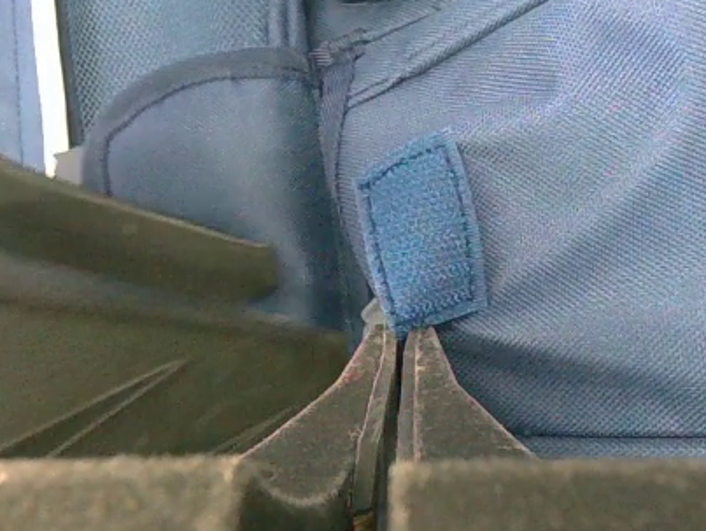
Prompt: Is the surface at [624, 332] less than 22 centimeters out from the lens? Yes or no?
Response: yes

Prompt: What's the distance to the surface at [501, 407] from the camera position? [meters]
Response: 0.149 meters

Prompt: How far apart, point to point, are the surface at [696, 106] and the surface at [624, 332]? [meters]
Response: 0.048 meters

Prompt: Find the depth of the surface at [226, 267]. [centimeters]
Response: 17.7 centimeters

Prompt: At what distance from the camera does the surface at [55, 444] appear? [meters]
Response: 0.126 meters

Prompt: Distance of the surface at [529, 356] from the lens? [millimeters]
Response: 143 millimeters

